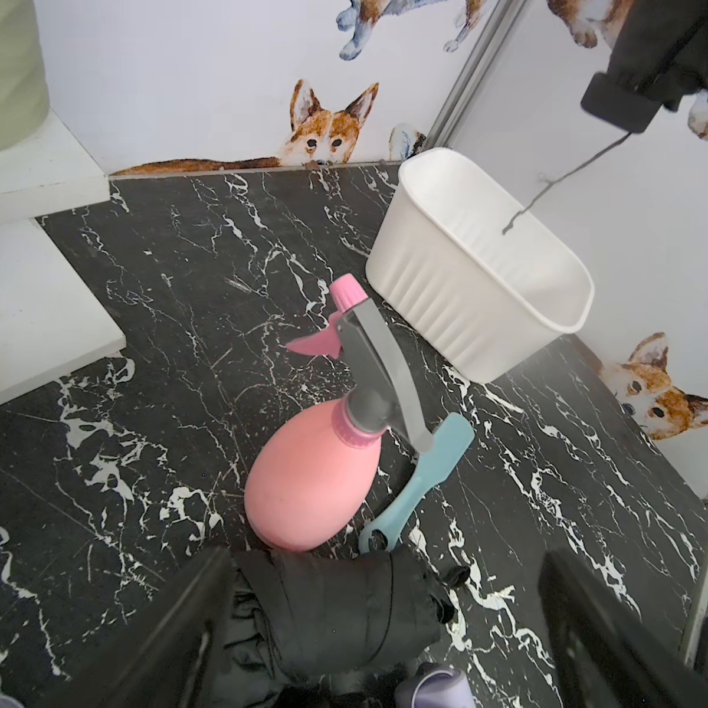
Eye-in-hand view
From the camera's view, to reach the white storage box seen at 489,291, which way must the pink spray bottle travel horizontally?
right
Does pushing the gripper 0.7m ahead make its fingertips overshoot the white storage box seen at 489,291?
yes
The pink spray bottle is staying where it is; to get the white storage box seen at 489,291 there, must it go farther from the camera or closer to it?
closer
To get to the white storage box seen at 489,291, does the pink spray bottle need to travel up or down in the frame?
up
